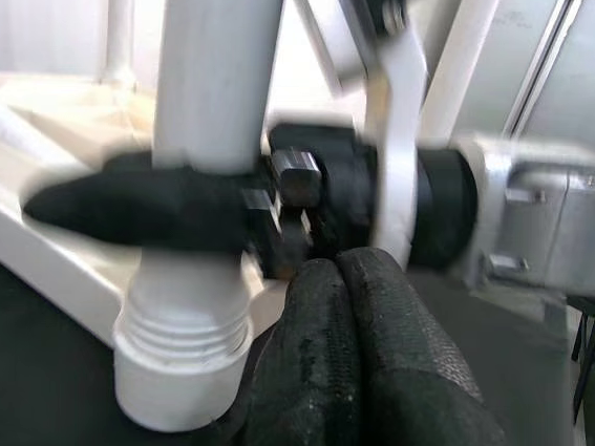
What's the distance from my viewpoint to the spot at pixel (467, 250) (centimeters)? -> The camera is 14.1 cm from the spot at pixel (467, 250).
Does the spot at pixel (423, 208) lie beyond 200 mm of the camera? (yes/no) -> no
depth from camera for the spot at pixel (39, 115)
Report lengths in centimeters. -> Estimated at 41.4 cm.
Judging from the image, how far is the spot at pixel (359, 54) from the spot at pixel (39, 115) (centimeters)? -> The distance is about 39.7 cm.
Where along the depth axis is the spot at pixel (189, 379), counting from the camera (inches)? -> Depth: 6.5 in.
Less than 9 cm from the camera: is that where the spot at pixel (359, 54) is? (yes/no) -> no
